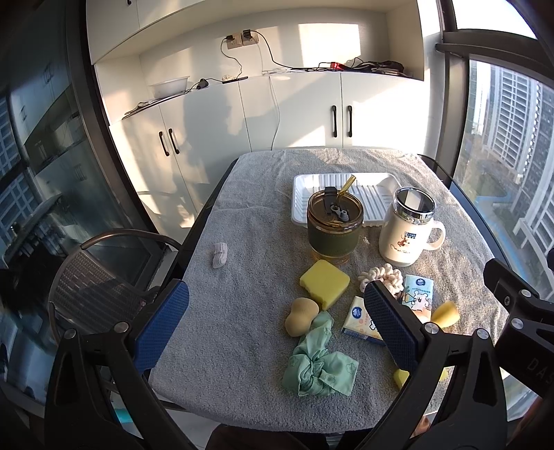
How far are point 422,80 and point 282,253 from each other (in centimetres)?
87.5

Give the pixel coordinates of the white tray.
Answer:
(301, 197)

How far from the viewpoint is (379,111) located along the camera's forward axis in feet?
2.253

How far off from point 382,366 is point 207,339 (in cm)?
26.2

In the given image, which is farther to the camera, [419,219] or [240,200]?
[240,200]

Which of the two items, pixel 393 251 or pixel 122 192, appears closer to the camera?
pixel 393 251

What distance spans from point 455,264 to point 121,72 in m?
1.668

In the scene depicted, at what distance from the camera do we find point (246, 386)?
22.4cm

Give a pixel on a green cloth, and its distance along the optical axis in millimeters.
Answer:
(316, 365), 211 millimeters

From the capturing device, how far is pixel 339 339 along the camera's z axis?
262 mm

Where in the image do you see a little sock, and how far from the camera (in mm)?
(220, 254), 389 mm

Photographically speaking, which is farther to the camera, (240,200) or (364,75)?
(364,75)

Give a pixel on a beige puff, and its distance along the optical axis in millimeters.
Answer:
(301, 315), 270 millimeters

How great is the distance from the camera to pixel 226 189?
606 mm

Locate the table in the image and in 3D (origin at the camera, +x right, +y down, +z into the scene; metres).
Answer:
[242,277], at (-0.059, 0.099, 0.369)

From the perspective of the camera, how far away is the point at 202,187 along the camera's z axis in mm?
1035

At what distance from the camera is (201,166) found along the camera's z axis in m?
0.949

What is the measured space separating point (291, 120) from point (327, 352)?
30.53 inches

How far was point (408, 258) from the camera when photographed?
31.2cm

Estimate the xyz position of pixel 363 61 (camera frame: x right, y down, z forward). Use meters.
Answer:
(0.473, -0.857, 0.836)

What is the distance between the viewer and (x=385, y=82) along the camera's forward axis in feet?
1.974

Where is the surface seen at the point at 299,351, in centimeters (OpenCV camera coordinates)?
(3.0, 16.2, 23.0)
